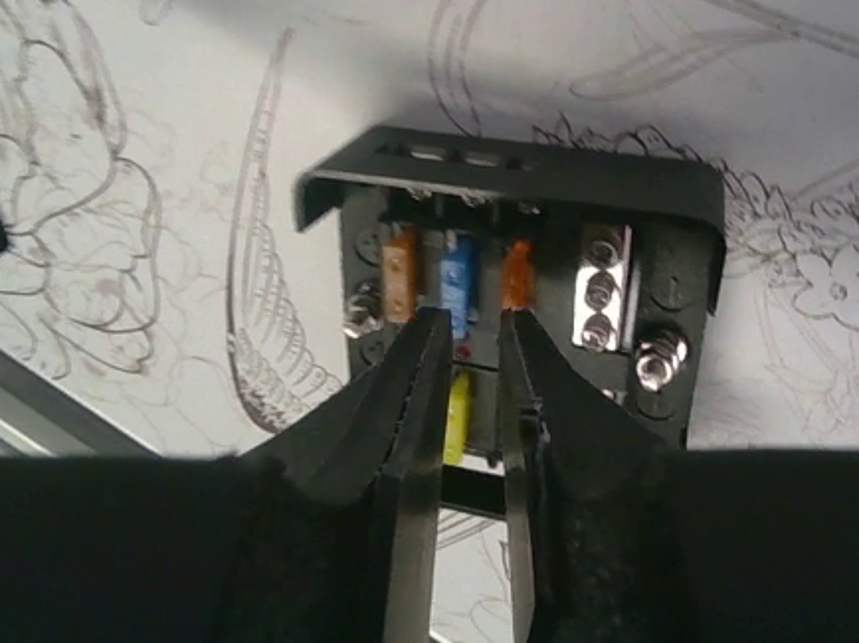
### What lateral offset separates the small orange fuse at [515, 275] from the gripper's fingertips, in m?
Right 0.012 meters.

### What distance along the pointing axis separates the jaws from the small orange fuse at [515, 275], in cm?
1.4 centimeters.

